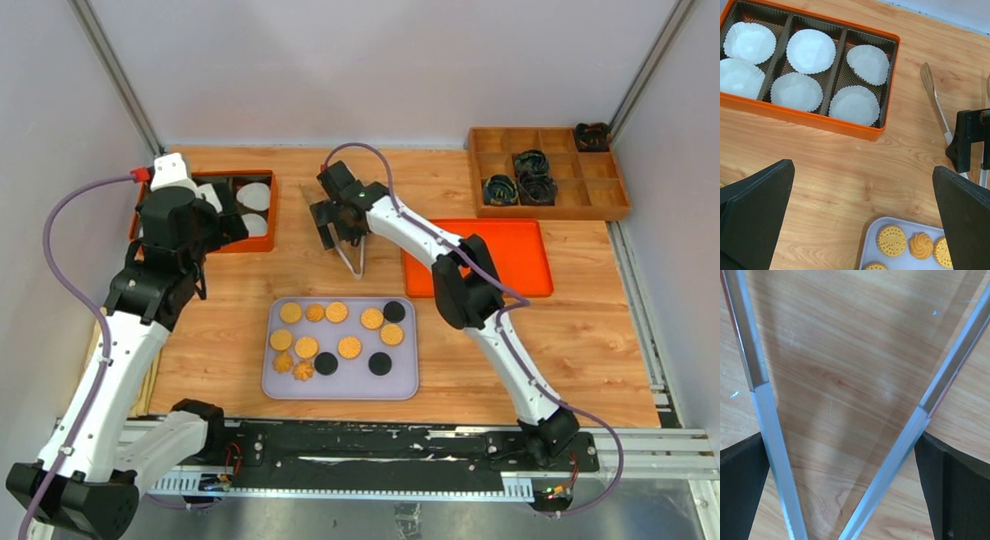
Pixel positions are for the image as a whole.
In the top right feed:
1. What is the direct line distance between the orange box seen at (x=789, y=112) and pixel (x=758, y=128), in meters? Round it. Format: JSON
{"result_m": 0.08}
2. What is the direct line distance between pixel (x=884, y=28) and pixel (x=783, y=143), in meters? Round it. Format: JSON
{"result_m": 0.33}
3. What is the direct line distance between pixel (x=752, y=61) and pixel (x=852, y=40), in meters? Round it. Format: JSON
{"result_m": 0.19}
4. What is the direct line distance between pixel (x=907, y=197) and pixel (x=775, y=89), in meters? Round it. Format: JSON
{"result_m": 0.30}
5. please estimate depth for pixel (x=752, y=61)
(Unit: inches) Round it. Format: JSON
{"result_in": 18}
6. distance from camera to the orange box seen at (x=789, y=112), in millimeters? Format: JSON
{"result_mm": 395}
